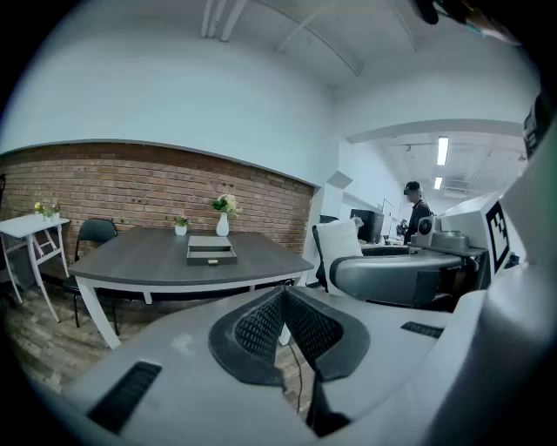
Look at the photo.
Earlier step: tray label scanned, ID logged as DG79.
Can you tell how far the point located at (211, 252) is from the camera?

Roughly 651 mm.

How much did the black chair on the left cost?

I can't tell the chair's price from a photo.

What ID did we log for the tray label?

DG79

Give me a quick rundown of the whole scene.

It's a fisheye view of a room with white walls, a brick section and a wood-look floor, with black gripper jaws in the foreground. A dark-topped table with white legs holds a tray-like object, a vase of flowers and a small potted plant, and a black chair and a small white table are off to the left. On the right, a person in dark clothes and a cap stands in the background near some grey and white equipment.

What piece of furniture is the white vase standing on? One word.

Table

